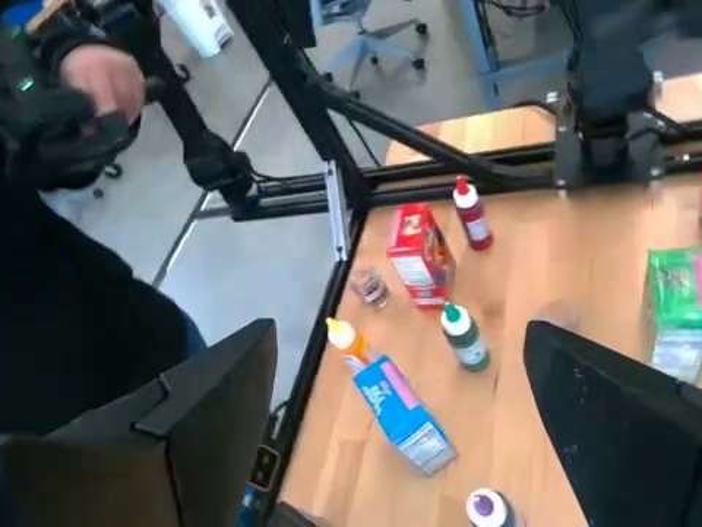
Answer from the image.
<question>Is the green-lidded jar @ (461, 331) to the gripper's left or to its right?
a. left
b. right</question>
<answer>b.</answer>
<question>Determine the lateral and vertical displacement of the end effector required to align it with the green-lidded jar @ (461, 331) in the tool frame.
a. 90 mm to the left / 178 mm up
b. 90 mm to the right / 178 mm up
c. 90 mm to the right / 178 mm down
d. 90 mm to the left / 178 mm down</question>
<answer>c.</answer>
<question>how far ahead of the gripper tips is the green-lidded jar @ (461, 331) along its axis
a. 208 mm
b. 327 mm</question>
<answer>b.</answer>
